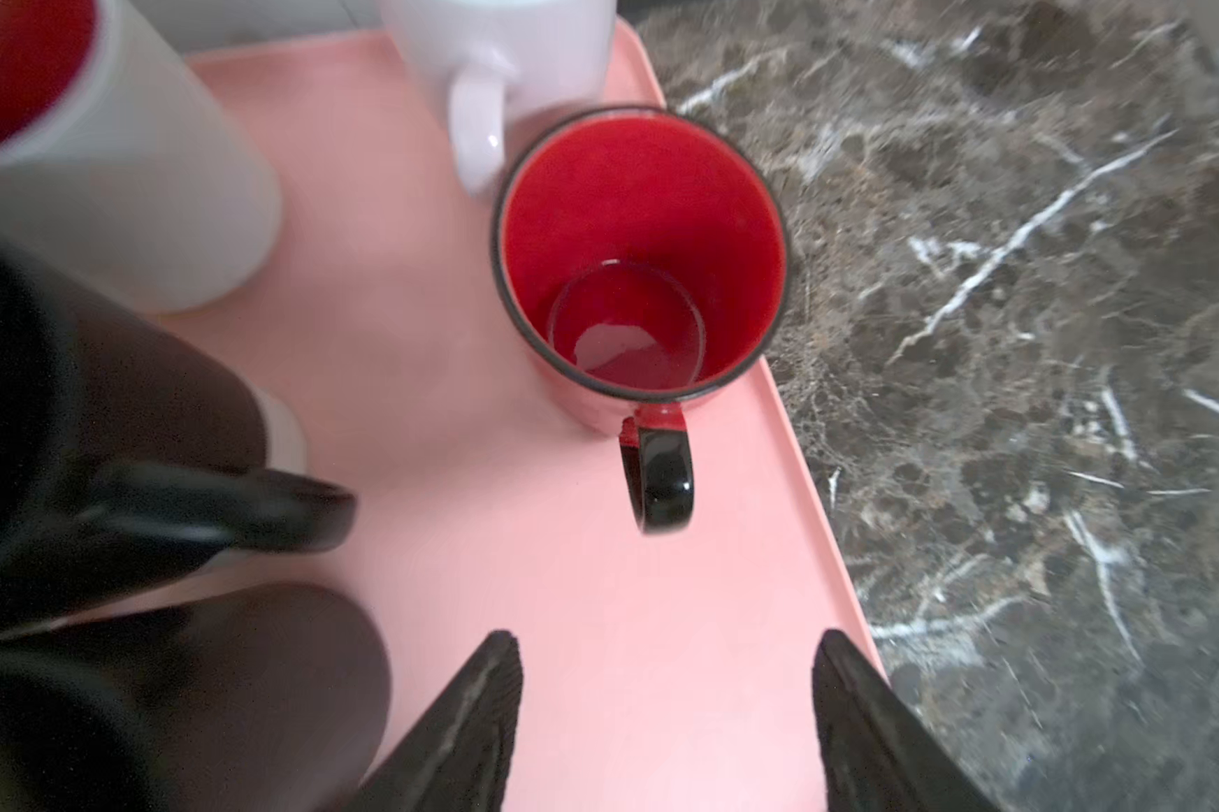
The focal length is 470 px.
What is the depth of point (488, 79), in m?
0.137
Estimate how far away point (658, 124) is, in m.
0.149
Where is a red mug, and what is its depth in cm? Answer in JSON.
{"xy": [638, 263], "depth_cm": 21.5}
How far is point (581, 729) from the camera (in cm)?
18.2
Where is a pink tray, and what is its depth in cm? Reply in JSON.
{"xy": [435, 351], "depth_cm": 20.3}
